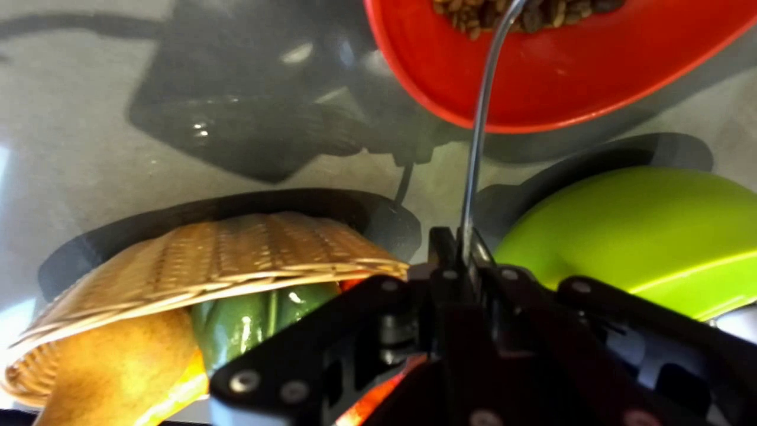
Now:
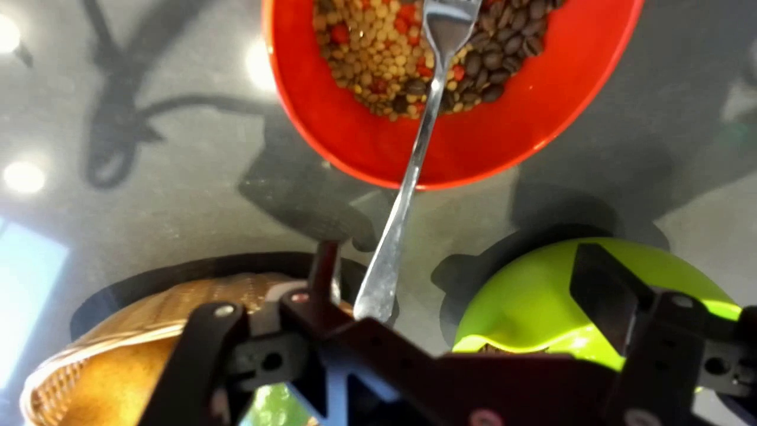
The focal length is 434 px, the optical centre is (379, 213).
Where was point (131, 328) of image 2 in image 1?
[128, 298]
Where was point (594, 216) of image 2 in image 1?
[653, 139]
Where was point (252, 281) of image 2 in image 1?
[266, 229]
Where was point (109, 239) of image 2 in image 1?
[76, 180]
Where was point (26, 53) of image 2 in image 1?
out of view
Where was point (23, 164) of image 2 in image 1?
out of view
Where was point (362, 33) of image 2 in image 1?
out of view
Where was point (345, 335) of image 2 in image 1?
on the gripper
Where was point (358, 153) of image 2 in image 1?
[432, 71]
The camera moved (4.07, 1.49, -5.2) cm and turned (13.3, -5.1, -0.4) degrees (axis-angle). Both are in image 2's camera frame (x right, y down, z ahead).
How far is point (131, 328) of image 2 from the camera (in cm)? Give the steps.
In image 1: (128, 298)
Lens distortion: small
Without the rotation = (128, 298) rotated by (-13.3, 5.1, 0.4) degrees = (160, 401)
Disparity in y = 401 - 328 = 73 px
Pixels from centre = 401 - 213 = 188 px
Depth = (focal length * move down - pixels from centre * move ahead) / disparity = (434 * 1.49 - 188 * (-5.2)) / 73 = (646.66 - (-977.6)) / 73 = 1624.26 / 73 = 22.3 cm
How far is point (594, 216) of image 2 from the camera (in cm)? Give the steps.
In image 1: (653, 139)
Lens distortion: small
Without the rotation = (653, 139) rotated by (-13.3, 5.1, 0.4) degrees = (707, 241)
Disparity in x = 707 - 594 = 113 px
Pixels from centre = 707 - 379 = 328 px
Depth = (focal length * move right - pixels from centre * move ahead) / disparity = (434 * 4.07 - 328 * (-5.2)) / 113 = (1766.38 - (-1705.6)) / 113 = 3471.98 / 113 = 30.7 cm
